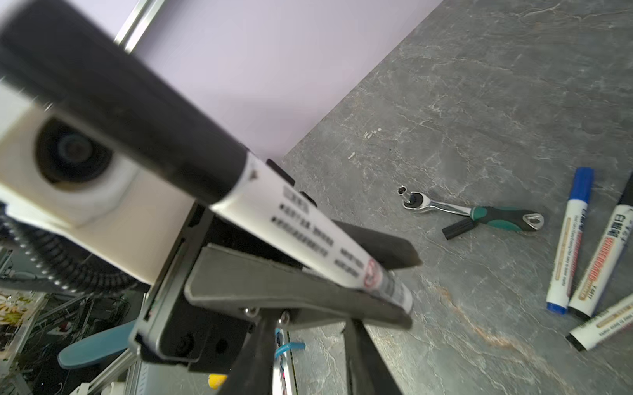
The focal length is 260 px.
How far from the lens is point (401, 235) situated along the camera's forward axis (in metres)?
0.38

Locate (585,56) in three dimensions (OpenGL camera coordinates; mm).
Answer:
(326, 162, -317)

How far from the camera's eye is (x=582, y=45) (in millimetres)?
323

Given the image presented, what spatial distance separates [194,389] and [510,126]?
0.68 meters

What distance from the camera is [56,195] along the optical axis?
6.3cm

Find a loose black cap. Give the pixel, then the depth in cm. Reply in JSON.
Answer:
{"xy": [456, 228], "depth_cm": 32.5}

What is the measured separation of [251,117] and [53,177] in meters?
0.59

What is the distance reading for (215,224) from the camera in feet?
0.38

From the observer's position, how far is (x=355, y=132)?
531mm

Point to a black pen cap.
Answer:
(114, 94)

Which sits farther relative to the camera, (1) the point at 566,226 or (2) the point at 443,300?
(2) the point at 443,300

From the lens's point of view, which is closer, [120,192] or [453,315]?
[120,192]

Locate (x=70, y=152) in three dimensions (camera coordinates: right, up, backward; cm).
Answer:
(-6.4, 1.1, -6.6)

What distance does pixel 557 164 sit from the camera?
0.29 m

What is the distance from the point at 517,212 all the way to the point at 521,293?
0.251 feet

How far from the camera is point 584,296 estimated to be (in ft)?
0.77

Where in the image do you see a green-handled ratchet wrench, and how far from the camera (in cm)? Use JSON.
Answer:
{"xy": [473, 212], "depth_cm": 31.7}

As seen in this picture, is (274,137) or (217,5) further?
(274,137)

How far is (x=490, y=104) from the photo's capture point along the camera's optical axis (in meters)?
0.37

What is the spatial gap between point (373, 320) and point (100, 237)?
0.316 ft

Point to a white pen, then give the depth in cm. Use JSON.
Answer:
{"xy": [295, 223], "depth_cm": 5.8}
